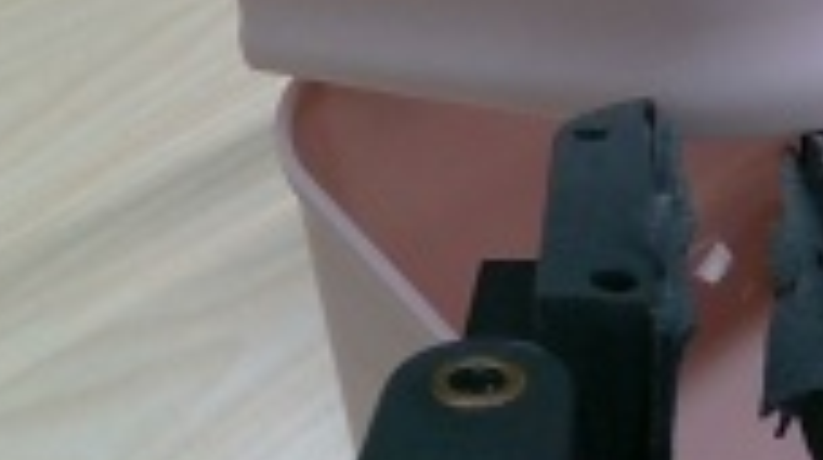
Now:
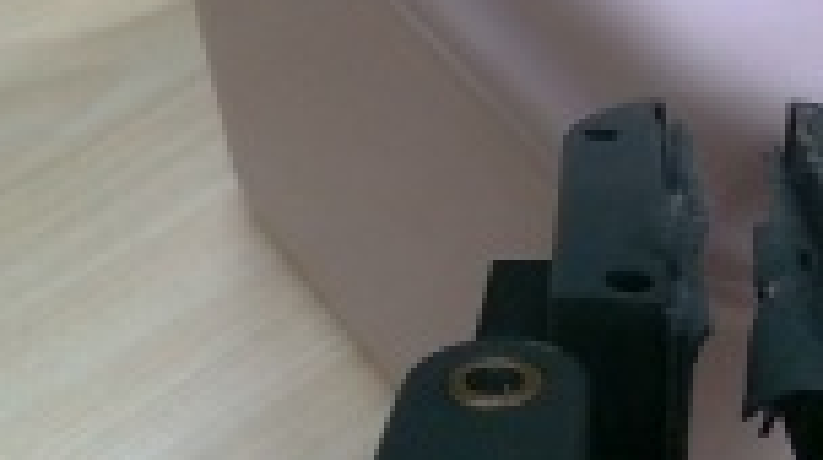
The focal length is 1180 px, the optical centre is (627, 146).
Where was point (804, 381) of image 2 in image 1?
on the gripper
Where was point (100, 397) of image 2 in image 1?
out of view
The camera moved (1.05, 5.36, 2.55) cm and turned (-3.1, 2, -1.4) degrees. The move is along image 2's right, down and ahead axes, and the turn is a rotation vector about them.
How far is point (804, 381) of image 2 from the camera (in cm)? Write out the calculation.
Same point in image 1: it moves with the camera, so can't triangulate
Estimated depth ≈ 8.2 cm
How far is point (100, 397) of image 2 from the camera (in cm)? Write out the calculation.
Same point in image 1: out of view, so can't triangulate
Estimated depth ≈ 24.3 cm
